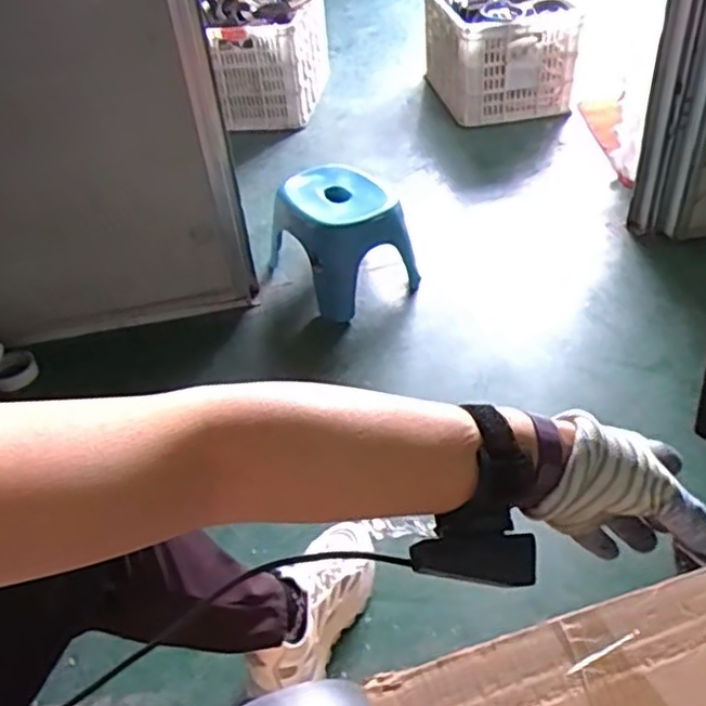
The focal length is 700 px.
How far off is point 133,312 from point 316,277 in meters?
0.394

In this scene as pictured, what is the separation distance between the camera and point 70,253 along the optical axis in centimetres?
144.2

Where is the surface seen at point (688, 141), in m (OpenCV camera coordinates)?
(0.630, -0.399, 1.326)

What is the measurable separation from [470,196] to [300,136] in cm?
56.4

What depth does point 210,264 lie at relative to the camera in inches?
58.73

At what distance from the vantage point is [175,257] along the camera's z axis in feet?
4.846

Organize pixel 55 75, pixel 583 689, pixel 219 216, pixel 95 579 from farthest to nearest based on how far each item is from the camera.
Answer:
pixel 219 216, pixel 55 75, pixel 95 579, pixel 583 689

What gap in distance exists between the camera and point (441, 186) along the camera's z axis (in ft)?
5.734

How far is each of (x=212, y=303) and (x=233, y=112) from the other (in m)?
0.929

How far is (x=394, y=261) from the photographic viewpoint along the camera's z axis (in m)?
1.563

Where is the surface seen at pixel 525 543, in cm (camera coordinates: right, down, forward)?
(10.2, 11.2, 42.3)

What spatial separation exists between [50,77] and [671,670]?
118.3 cm

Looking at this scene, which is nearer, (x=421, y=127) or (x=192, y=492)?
(x=192, y=492)

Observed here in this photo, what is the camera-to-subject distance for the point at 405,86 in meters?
2.367

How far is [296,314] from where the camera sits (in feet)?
4.698

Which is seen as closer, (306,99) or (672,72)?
(672,72)

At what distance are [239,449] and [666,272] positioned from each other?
4.043 feet

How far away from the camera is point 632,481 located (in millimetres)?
429

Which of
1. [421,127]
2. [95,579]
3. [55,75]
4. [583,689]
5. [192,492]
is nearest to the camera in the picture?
[192,492]

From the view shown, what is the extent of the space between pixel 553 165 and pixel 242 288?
87.1 centimetres

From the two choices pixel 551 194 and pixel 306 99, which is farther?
pixel 306 99

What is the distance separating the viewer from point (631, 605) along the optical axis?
553 mm

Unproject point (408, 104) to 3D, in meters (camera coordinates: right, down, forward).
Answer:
(0.169, -0.755, 2.108)
